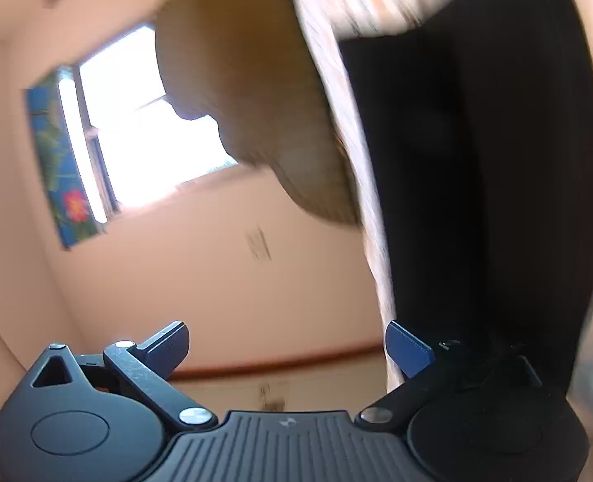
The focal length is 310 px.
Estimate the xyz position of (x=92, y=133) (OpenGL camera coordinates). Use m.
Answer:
(-1.288, 0.701, -1.577)

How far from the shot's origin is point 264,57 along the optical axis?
1.320 metres

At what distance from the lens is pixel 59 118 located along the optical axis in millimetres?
1542

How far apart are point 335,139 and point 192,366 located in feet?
5.814

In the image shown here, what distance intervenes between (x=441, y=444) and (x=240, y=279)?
68.27 inches

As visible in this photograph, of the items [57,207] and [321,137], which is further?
[57,207]

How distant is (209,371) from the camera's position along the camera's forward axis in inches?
78.92

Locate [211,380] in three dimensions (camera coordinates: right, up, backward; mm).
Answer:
(-616, -996, -2012)

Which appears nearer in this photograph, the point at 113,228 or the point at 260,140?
the point at 260,140

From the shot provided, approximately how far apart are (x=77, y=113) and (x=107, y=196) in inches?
24.84

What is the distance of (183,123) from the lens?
1.530m

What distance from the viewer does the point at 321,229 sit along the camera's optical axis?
5.185 feet

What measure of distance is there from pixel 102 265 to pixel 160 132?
0.994m

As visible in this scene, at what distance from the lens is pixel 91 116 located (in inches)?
61.87

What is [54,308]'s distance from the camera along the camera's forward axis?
1.846m

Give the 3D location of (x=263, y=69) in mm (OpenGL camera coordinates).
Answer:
(-155, 831, -1336)

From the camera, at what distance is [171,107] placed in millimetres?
1434

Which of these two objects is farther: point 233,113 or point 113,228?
point 113,228

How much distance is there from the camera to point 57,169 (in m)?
1.645

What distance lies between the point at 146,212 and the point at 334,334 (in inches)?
52.56

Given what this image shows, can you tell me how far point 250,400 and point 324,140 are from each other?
1.540 metres
